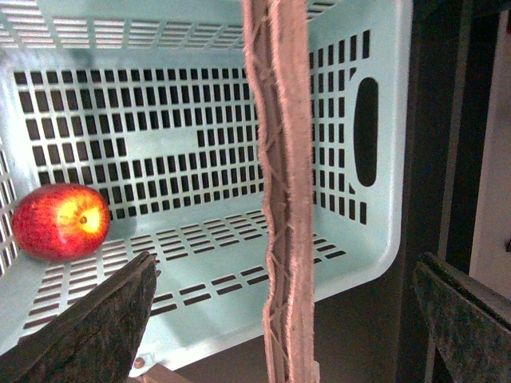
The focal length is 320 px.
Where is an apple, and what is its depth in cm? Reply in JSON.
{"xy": [60, 220], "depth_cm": 27.9}
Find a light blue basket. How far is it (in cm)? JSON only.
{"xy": [200, 96], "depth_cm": 38.3}
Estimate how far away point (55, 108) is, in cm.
31.1
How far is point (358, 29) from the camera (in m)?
0.295
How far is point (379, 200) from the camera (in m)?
0.314
